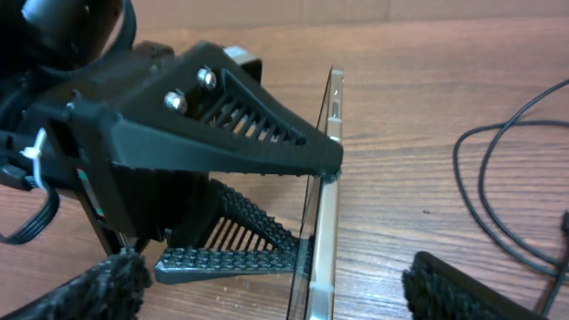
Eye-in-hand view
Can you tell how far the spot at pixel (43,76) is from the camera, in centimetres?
That's 14.7 centimetres.

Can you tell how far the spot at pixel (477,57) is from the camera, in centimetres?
That's 42.4 centimetres.

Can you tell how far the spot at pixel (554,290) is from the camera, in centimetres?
That's 25.2 centimetres.

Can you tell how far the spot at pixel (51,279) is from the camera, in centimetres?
That's 32.3 centimetres.

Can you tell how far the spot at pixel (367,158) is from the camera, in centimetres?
That's 35.5 centimetres.

